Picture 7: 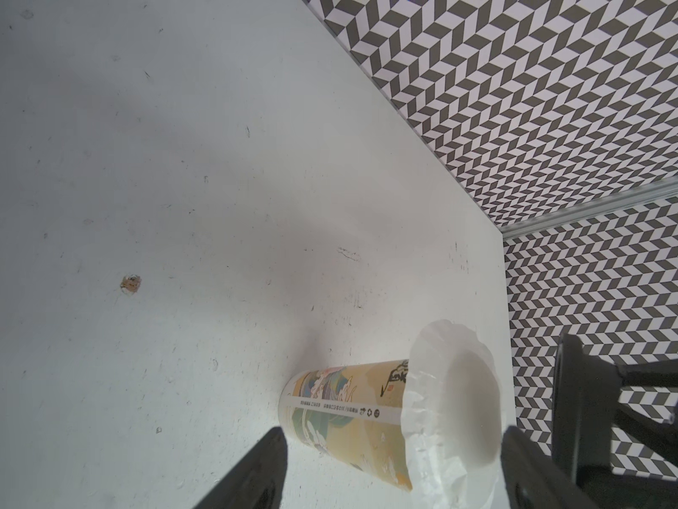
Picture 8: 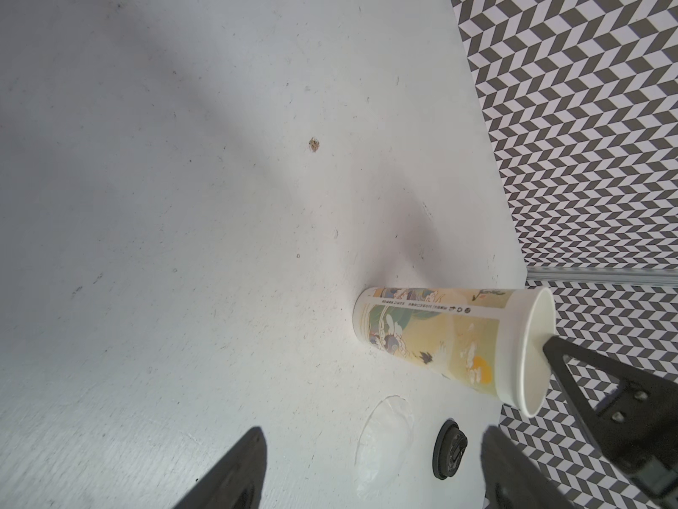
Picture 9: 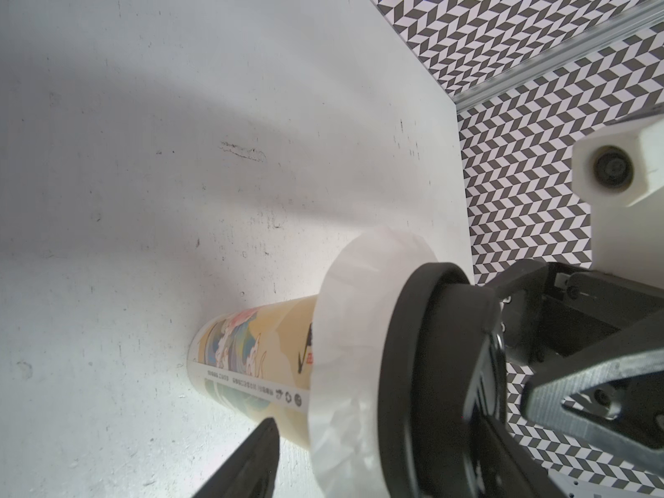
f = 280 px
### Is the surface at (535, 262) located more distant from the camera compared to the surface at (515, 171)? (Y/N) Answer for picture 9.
N

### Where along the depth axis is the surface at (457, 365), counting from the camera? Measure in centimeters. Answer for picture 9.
8.2

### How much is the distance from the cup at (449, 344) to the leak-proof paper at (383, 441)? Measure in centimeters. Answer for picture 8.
22.4

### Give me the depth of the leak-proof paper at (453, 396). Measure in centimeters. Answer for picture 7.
14.4

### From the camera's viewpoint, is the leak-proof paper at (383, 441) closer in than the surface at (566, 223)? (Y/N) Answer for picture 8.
Y

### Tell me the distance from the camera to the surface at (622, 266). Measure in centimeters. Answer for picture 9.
13.9

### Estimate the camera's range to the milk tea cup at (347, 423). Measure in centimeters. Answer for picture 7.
18.2

